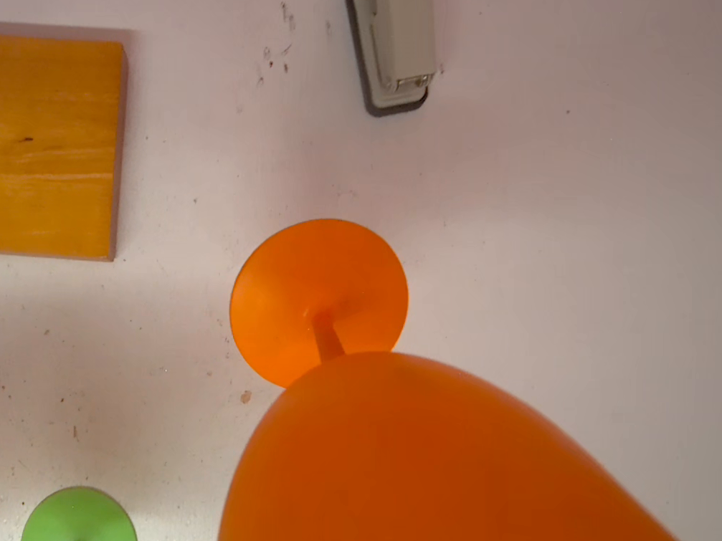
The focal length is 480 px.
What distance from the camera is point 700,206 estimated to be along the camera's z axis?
0.382m

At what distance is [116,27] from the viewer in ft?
0.947

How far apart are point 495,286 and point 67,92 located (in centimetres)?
28.3

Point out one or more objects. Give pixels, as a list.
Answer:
- orange wine glass (475, 530)

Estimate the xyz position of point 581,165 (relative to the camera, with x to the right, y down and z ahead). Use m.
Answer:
(0.125, -0.057, 0.364)

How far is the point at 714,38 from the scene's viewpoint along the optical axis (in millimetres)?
395

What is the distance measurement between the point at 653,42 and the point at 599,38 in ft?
0.108

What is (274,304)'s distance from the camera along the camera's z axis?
19.8 centimetres

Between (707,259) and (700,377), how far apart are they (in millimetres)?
68

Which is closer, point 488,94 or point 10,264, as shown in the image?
point 10,264

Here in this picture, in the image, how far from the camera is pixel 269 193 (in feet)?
1.004

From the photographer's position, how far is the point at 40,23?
10.82 inches

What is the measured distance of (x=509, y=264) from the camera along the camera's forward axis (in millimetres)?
345

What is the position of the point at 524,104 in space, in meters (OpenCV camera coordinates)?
(0.091, -0.093, 0.358)

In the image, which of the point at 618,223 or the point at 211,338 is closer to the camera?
the point at 211,338

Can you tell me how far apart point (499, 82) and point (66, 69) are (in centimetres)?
26.6

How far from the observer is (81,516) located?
0.816 ft
